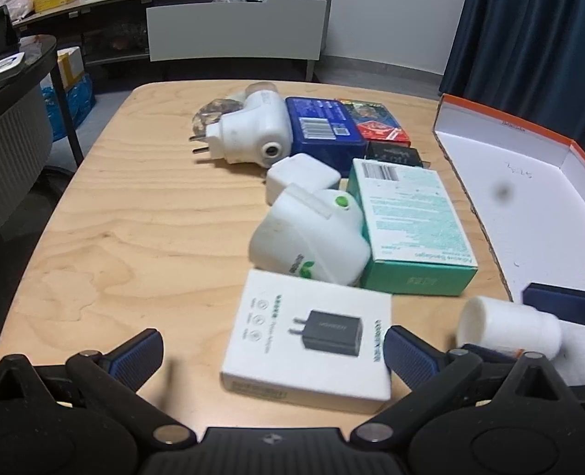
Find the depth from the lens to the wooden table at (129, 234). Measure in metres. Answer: 0.210
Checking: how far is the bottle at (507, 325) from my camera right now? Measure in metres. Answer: 0.132
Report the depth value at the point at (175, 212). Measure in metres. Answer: 0.228
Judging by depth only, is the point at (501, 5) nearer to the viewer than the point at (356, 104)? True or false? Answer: false
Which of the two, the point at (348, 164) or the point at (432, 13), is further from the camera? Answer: point at (432, 13)
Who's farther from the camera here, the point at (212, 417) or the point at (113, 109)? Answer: point at (113, 109)
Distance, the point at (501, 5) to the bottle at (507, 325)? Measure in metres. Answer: 1.489
